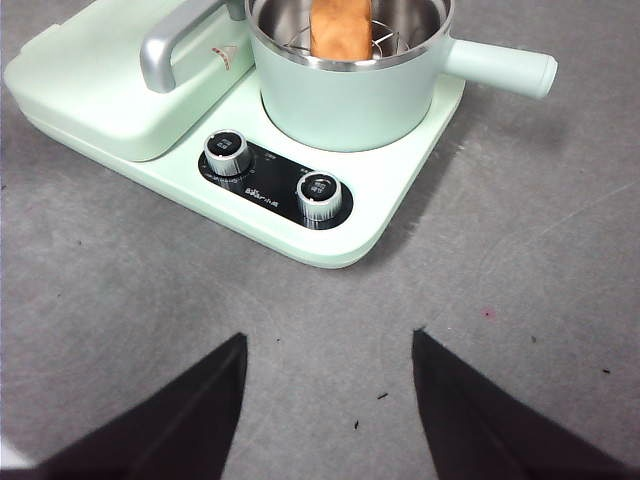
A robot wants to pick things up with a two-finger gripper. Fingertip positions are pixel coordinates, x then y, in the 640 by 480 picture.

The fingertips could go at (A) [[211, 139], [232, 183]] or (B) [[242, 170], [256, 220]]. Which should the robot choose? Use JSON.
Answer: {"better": "A", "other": "finger_hits_object"}

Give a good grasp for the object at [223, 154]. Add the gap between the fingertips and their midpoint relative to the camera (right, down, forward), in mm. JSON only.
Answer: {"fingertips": [[205, 128], [233, 196]], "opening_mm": 78, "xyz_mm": [-88, -62, 362]}

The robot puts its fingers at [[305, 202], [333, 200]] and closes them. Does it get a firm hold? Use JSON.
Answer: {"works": false, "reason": "too_narrow"}

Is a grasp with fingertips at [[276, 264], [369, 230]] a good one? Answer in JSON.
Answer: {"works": false, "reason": "misses"}

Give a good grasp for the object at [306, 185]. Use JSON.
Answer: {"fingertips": [[284, 202], [354, 200]]}

